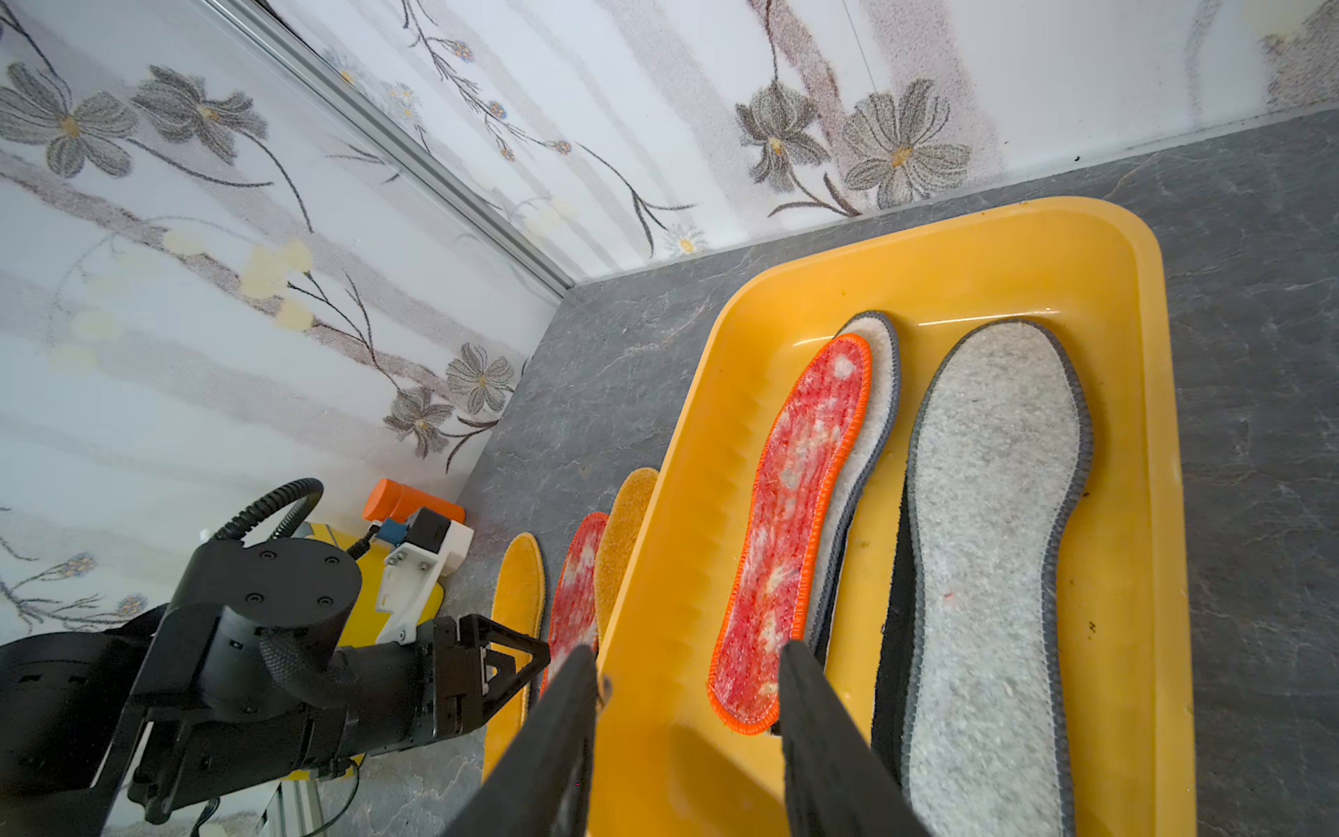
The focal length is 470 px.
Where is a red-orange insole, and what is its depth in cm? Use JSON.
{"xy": [820, 420], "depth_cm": 31.6}
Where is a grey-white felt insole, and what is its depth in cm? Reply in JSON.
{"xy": [1001, 443], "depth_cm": 24.9}
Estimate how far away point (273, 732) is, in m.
0.234
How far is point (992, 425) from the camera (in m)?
0.256
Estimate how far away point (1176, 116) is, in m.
0.293
